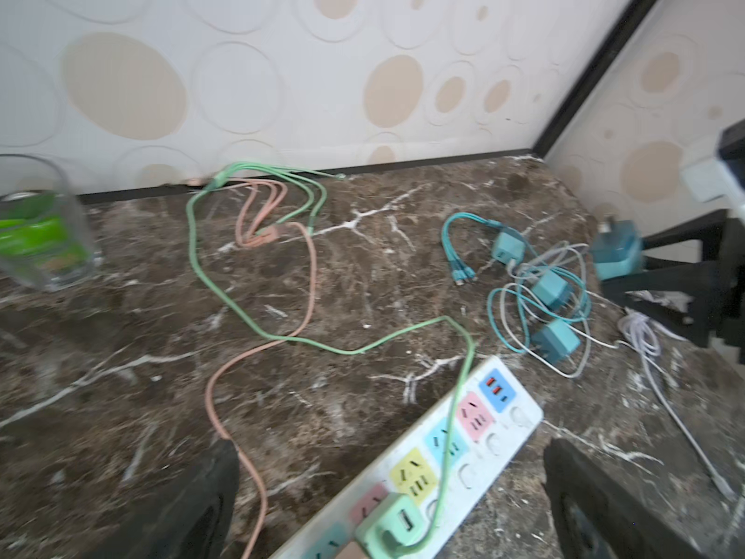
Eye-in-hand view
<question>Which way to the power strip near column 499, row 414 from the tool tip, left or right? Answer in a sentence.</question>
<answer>The lateral correction needed for the power strip near column 499, row 414 is to the right.</answer>
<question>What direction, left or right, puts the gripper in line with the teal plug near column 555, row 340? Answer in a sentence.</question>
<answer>The teal plug near column 555, row 340 lies to the gripper's right.</answer>
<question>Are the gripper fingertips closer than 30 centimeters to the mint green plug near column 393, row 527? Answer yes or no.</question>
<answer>Yes.</answer>
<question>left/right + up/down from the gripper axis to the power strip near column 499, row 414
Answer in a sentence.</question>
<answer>It's 11.1 centimeters right and 17.4 centimeters down in the gripper's frame.</answer>
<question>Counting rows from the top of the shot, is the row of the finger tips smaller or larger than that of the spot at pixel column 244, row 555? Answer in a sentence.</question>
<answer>The row number is smaller for the finger tips.</answer>
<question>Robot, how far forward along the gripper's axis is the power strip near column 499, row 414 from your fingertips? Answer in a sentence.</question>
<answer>Projected onto the approach axis, the distance from the fingertips to the power strip near column 499, row 414 comes to 16.6 centimeters.</answer>
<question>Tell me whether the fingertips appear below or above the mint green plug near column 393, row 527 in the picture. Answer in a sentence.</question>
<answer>In the picture, the fingertips are above the mint green plug near column 393, row 527.</answer>
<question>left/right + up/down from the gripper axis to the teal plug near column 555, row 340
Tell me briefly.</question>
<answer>Go 21.0 centimeters right and 15.9 centimeters down.</answer>
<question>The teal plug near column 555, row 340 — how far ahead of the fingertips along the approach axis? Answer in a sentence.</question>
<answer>The forward distance from the fingertips along the gripper's axis to the teal plug near column 555, row 340 is 26.2 centimeters.</answer>
